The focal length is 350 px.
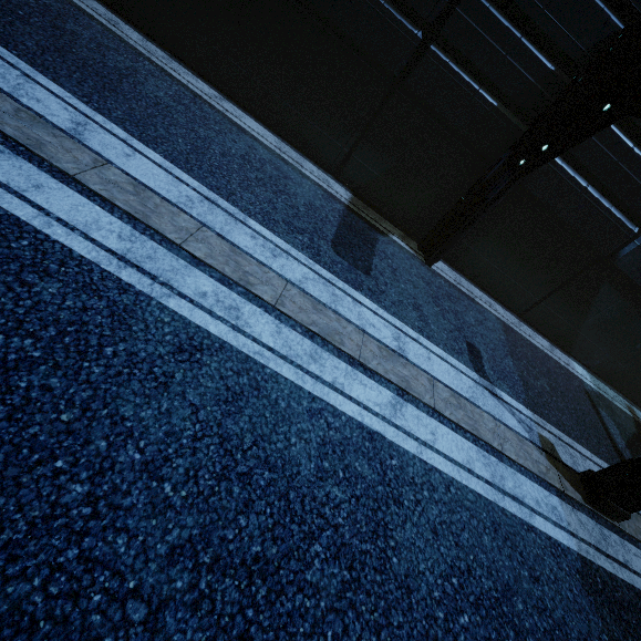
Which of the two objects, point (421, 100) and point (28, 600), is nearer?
point (28, 600)

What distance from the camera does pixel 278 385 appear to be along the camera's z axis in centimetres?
355

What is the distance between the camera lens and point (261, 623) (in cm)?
233

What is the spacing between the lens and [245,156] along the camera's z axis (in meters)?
6.28

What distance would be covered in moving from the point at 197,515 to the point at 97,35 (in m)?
7.77

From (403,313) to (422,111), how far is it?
14.1 ft

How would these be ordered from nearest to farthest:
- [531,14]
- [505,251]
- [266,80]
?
[531,14]
[266,80]
[505,251]

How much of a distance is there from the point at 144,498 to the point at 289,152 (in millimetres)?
7102

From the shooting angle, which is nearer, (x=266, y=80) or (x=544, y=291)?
(x=266, y=80)

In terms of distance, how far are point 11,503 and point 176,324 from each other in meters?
1.66

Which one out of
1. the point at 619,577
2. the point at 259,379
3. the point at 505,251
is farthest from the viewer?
the point at 505,251

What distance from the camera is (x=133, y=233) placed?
3791 millimetres

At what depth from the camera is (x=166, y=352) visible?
3120 mm

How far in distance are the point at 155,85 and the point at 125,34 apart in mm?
1764

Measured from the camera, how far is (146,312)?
10.7 feet

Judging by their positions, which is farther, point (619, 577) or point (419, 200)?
point (419, 200)

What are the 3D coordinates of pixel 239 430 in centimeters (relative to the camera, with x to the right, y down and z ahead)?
(-67, 92, 305)

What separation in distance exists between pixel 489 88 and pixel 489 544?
24.4ft

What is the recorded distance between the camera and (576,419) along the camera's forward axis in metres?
7.13

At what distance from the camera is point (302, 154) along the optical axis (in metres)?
7.95

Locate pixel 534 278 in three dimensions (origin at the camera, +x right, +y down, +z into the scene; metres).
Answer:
(5.27, -1.05, 8.51)

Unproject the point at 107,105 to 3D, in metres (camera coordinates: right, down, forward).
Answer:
(-2.95, -3.00, 4.93)

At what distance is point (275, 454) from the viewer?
3082mm
